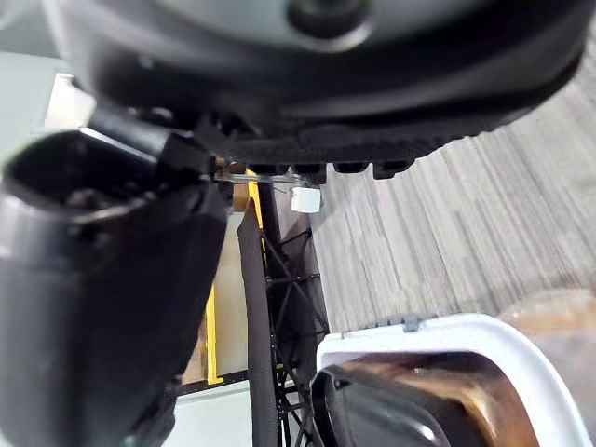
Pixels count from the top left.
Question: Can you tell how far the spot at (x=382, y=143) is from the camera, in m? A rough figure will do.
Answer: 0.07 metres.

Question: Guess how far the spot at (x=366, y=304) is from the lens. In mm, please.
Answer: 1246 millimetres.

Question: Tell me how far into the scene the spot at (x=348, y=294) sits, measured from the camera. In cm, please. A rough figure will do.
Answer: 138 centimetres.

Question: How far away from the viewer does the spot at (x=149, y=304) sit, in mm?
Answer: 65 millimetres.

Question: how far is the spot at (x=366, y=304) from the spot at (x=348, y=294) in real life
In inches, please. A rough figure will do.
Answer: 6 inches.

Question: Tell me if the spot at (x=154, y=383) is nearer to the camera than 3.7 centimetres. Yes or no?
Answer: No.

